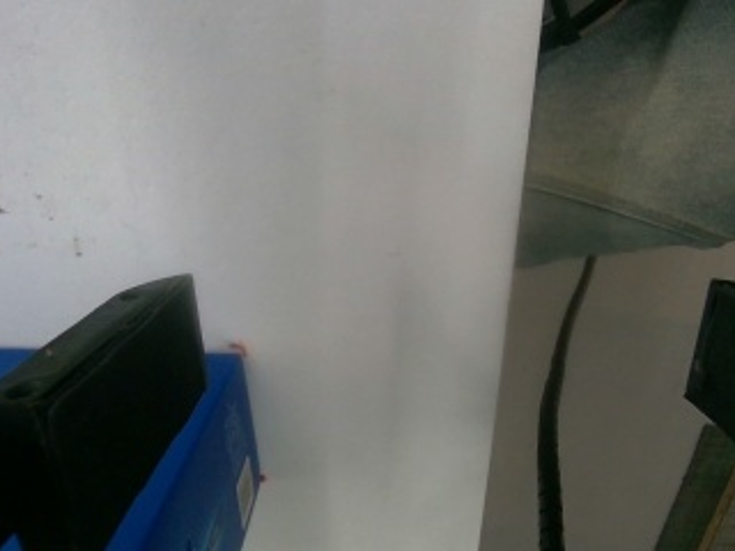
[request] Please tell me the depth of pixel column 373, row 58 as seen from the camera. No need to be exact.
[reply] about 0.21m
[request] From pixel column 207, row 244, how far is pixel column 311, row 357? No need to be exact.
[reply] about 0.08m
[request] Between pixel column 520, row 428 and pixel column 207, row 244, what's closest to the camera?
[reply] pixel column 207, row 244
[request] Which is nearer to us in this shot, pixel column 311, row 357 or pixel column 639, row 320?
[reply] pixel column 311, row 357
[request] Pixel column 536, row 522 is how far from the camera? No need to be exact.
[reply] about 1.22m
